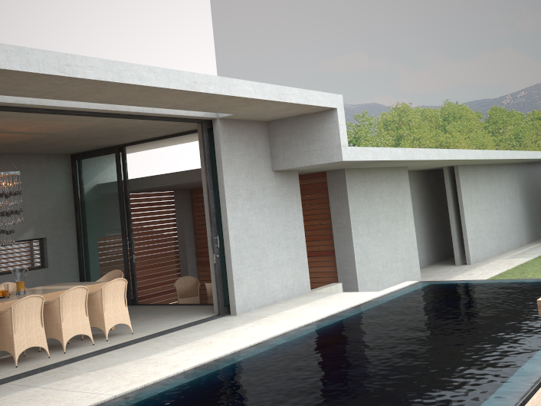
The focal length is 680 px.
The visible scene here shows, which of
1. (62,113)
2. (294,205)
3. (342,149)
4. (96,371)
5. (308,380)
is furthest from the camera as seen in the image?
(294,205)

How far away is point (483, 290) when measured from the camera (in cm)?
1122

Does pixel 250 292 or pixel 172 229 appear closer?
pixel 250 292

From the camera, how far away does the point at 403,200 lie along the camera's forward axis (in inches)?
670

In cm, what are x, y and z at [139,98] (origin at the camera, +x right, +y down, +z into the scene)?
(-171, -136, 873)

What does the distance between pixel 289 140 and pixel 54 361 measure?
18.0 feet

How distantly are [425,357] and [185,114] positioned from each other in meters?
5.44

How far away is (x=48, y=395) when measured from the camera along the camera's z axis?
7.29 m

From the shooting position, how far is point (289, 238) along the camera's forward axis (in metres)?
12.7

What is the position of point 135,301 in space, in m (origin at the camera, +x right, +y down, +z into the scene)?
(-2.71, 1.95, 13.86)

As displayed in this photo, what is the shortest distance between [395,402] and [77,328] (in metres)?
5.34

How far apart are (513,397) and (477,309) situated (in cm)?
409

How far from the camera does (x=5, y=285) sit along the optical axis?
41525 mm

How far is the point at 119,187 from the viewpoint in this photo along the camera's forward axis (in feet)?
45.6

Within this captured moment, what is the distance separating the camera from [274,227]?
12.4 metres

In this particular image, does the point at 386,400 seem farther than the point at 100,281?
No

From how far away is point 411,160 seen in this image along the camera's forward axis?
14.3 meters

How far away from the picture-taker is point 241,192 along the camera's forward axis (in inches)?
460

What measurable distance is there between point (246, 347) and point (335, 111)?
4674mm

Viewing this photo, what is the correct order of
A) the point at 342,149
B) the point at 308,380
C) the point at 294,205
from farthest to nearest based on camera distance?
the point at 294,205
the point at 342,149
the point at 308,380

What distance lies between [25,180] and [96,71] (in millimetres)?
7230

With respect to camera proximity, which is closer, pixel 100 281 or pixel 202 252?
pixel 100 281

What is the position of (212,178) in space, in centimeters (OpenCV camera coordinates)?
(-98, -42, 1143)
